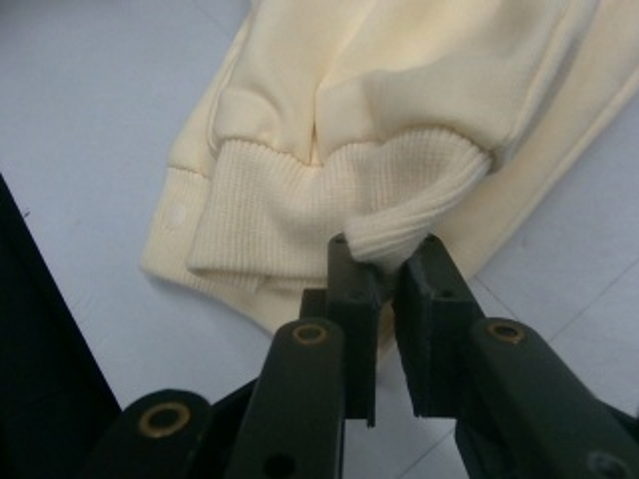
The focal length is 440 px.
| pixel (298,112) camera distance (m) | 0.14 |
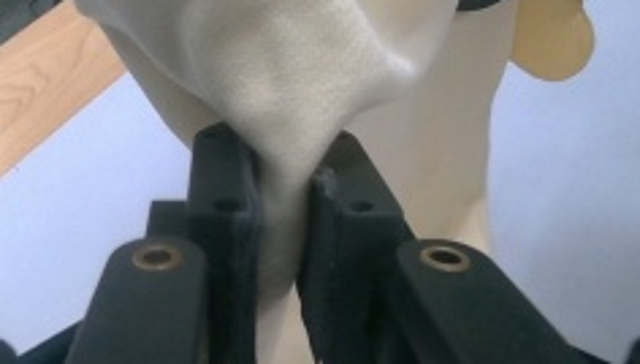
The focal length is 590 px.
| pixel (378,177) camera distance (m) | 0.10 |
